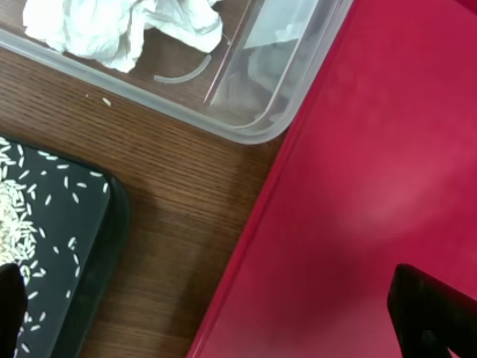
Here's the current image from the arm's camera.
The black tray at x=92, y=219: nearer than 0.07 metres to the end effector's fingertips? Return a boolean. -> false
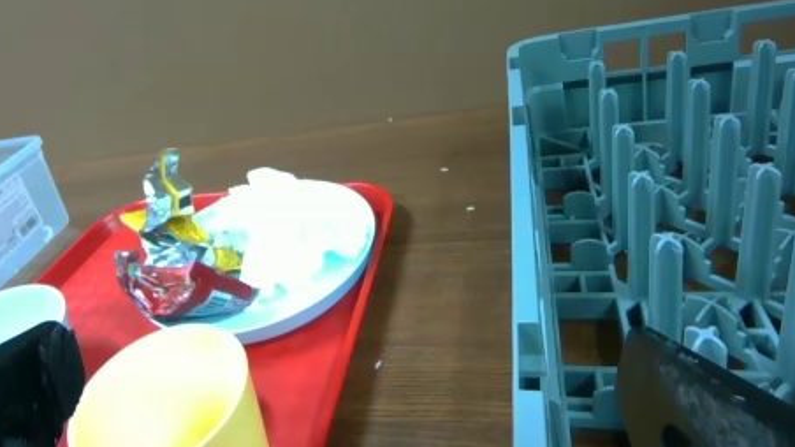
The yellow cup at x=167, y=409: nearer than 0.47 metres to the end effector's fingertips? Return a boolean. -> true
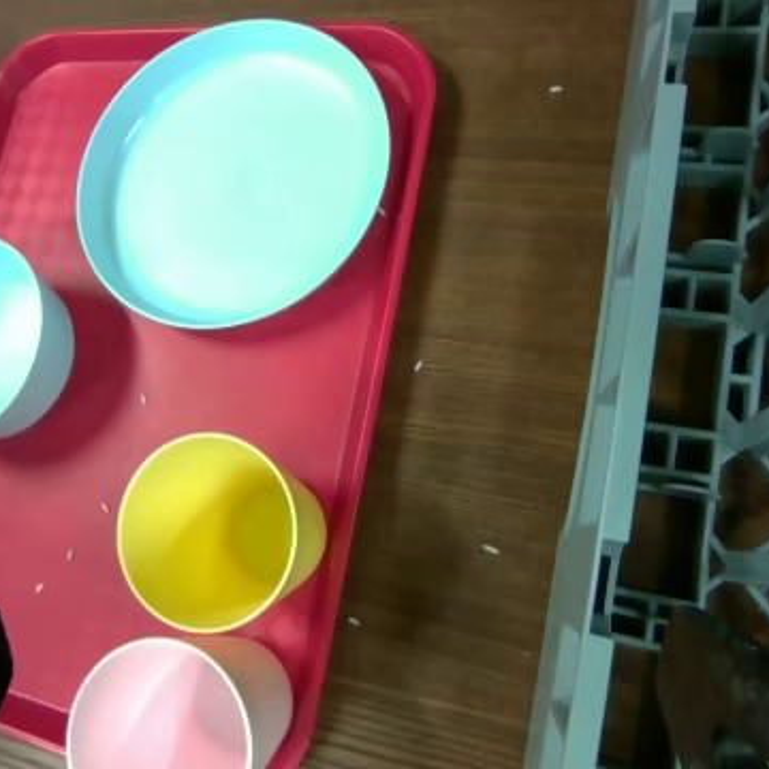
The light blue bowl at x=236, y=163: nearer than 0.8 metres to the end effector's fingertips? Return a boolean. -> true
